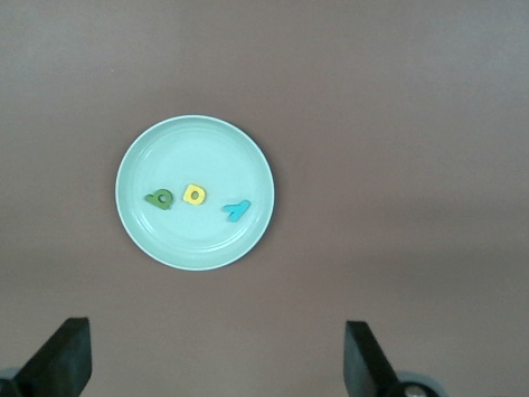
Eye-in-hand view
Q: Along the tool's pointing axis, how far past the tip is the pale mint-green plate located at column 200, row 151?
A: 39 centimetres.
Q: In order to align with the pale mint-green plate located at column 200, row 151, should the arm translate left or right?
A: Left.
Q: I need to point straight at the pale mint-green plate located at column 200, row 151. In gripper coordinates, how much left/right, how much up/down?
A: Left 5 centimetres, up 4 centimetres.
